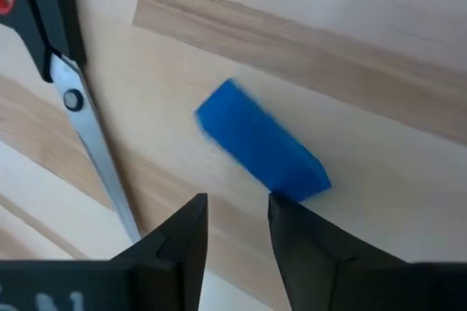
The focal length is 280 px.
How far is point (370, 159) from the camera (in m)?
0.10
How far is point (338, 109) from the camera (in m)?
0.10
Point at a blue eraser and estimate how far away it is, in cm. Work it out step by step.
Location: (264, 155)
Edge pixels: (210, 97), (313, 194)
Span in the image = √((313 - 210)² + (194 - 97)²) = 141 px
True span ≈ 5.3 cm
Distance = focal length × true span / span in the image = 280 × 5.3 / 141 = 10.5 cm
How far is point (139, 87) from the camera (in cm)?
12.6
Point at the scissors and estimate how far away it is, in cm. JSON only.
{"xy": [73, 95], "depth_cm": 13.1}
